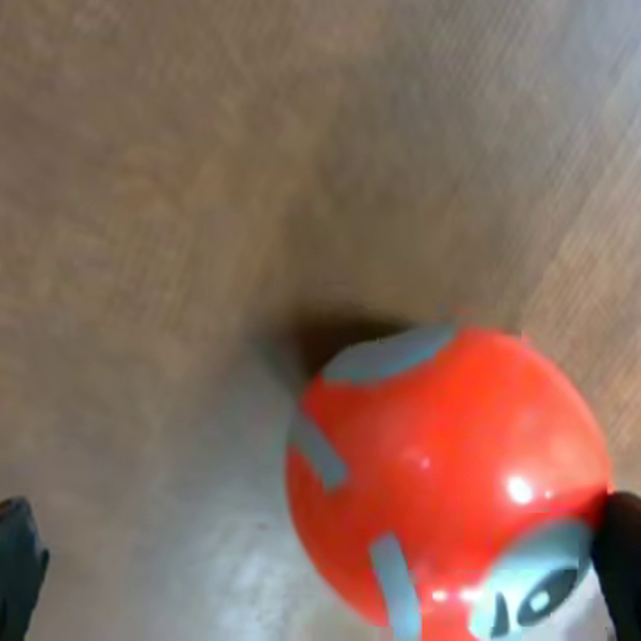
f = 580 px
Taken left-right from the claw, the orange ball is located 2.0 cm right.
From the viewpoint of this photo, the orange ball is 8.6 cm away.
